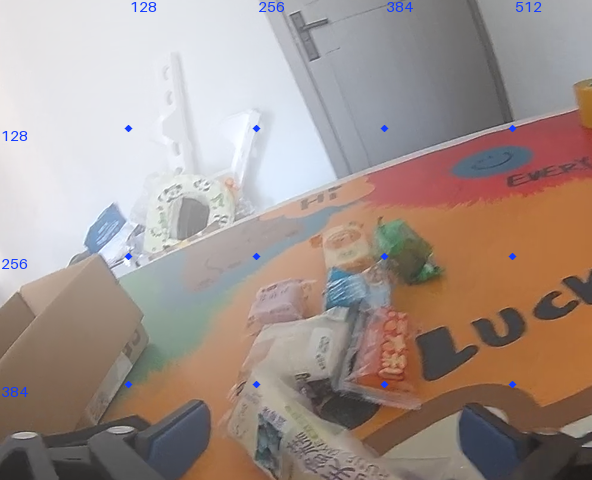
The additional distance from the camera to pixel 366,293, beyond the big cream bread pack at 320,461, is 12 cm.
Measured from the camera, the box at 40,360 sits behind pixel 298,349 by 4 cm.
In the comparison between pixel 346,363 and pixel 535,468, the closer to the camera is pixel 535,468.
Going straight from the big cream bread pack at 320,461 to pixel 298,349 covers 9 cm.
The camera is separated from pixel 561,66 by 113 cm.
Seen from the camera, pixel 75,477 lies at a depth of 8 cm.
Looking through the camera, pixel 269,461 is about 18 cm away.
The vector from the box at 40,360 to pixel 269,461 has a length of 20 cm.
